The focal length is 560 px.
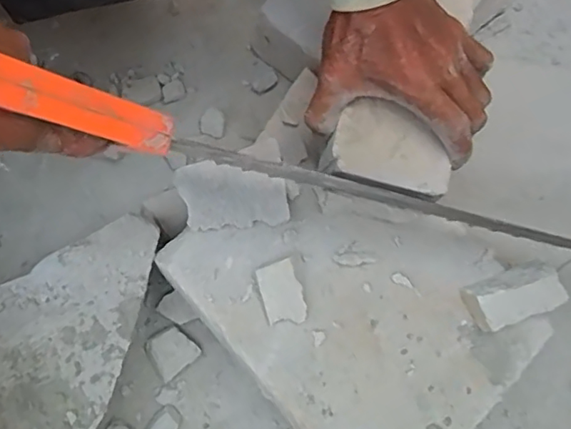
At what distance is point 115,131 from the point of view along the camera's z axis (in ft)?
0.908

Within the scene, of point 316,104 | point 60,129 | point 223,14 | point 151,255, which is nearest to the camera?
point 60,129

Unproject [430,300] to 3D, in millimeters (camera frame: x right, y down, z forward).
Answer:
(106, 62, 448)

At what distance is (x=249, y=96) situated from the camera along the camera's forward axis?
0.531 m

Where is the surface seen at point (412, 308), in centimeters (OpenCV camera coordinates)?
(9.1, 6.7, 44.3)

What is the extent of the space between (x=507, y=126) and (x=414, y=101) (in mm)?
250

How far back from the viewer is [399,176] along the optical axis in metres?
0.389

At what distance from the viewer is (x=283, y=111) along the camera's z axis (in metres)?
0.451

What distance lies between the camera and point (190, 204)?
0.408 m

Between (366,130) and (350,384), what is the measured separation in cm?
18.1

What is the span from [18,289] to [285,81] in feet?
0.999

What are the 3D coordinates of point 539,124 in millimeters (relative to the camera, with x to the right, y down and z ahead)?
(243, -91, 577)

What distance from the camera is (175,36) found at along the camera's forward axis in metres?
0.535

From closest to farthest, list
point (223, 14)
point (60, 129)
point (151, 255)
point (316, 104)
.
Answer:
1. point (60, 129)
2. point (316, 104)
3. point (151, 255)
4. point (223, 14)

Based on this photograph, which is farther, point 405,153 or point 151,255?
point 151,255

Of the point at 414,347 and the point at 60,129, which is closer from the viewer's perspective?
the point at 60,129

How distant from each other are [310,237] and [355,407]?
0.123m

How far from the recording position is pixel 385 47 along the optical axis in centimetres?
36.0

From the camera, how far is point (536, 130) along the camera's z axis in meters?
0.576

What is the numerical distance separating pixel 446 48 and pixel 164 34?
286 millimetres

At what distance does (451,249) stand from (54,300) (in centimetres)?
30.8

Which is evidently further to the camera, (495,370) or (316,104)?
(495,370)

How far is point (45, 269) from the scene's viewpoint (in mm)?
416
